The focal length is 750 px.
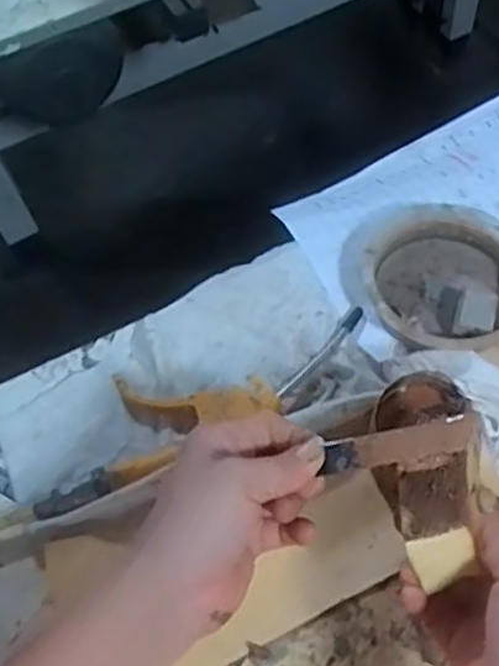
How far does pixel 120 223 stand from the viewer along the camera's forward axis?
1.602 metres

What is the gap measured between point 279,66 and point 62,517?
1.349 meters

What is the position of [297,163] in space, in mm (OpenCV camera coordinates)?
(116, -412, 1790)

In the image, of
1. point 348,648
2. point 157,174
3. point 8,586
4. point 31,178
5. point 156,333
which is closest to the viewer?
point 348,648

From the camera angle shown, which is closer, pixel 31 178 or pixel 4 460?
pixel 4 460

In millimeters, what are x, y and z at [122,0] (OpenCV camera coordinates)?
(-133, -349, 766)

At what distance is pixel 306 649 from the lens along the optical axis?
475 millimetres

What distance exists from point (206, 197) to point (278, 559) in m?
1.304

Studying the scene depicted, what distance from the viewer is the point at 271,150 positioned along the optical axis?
5.715ft

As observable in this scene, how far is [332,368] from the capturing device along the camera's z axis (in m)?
0.567

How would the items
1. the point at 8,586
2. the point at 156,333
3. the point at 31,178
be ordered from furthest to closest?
the point at 31,178
the point at 156,333
the point at 8,586

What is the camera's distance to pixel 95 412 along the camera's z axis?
57.3 cm

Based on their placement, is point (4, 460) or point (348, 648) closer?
point (348, 648)

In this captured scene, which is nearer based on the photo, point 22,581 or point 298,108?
point 22,581

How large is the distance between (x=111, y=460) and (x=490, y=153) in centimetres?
41.8

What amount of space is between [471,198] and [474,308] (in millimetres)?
133

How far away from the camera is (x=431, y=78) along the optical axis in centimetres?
181.3

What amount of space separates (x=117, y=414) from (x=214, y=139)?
46.42 inches

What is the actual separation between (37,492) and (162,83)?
3.477 feet

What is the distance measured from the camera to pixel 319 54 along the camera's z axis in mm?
1693

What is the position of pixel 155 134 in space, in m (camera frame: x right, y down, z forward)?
(-0.195, -0.413, 1.535)

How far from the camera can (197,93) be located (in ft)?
5.071

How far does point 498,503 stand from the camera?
1.263 feet
